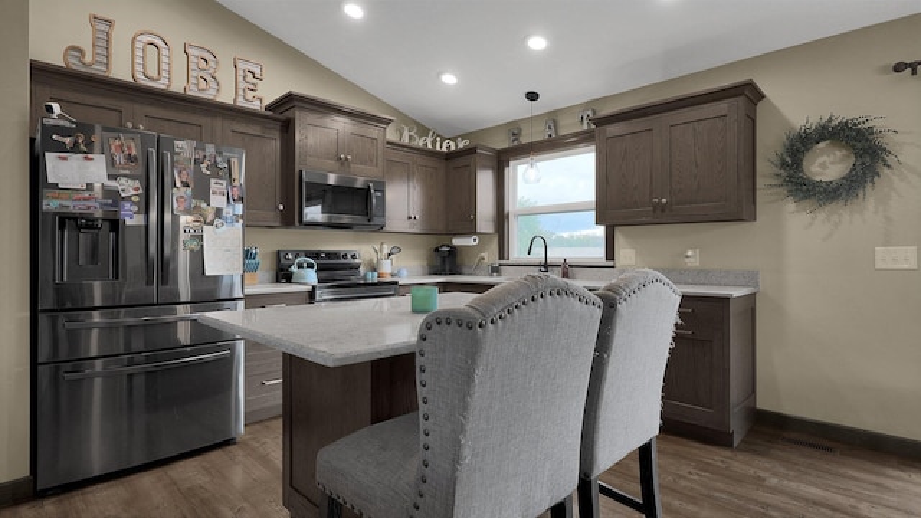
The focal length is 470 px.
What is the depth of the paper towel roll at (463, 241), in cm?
464.5
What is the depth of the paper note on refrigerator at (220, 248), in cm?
263.1
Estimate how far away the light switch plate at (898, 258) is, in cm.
259.2
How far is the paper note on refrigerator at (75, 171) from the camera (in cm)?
215.2
